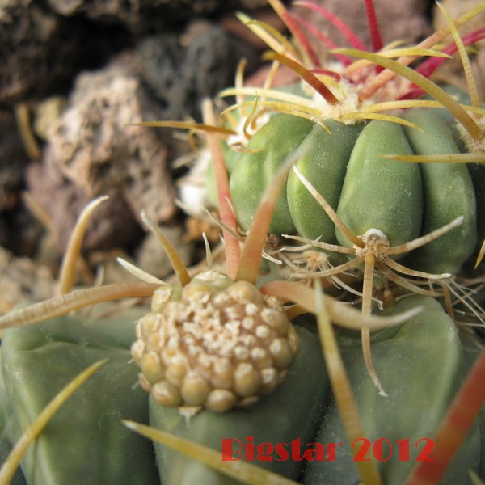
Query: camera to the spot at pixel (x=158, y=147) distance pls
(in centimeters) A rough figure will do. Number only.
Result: 13
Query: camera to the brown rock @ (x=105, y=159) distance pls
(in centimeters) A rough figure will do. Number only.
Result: 13
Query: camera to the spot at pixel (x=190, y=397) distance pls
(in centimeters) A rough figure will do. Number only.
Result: 8
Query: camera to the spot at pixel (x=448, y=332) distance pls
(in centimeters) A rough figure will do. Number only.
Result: 9
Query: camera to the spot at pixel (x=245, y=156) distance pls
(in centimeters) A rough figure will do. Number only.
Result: 10
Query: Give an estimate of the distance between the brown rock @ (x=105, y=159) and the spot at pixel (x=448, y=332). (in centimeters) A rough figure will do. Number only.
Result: 7
